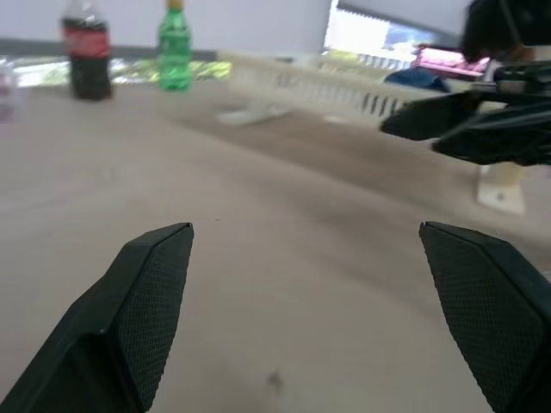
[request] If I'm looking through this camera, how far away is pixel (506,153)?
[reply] 7.7 inches
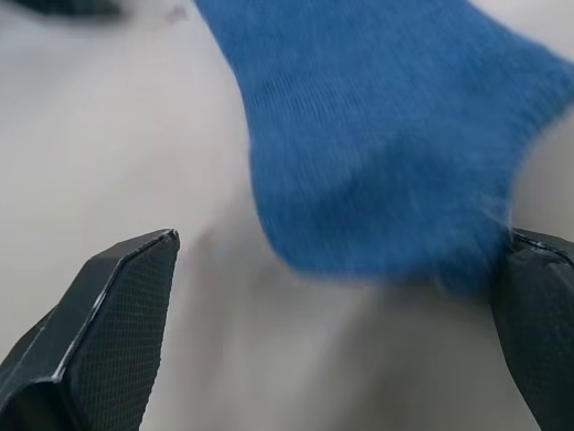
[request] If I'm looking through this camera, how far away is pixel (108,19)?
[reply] 6.7 inches
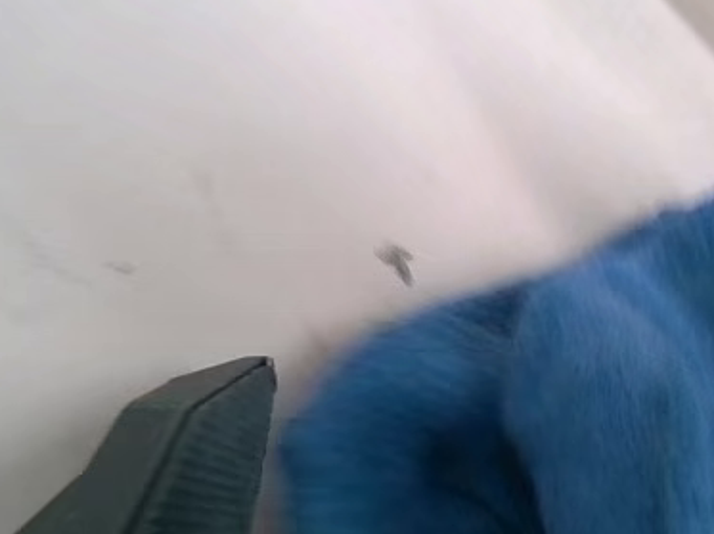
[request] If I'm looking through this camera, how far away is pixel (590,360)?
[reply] 4.3 inches
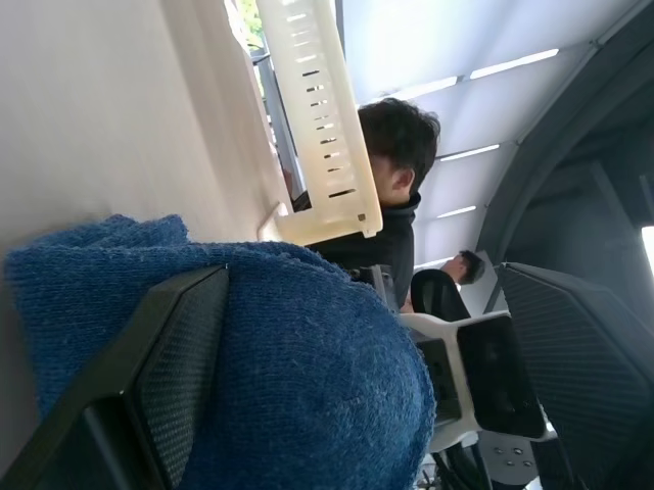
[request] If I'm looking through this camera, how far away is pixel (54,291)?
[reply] 3.4 inches
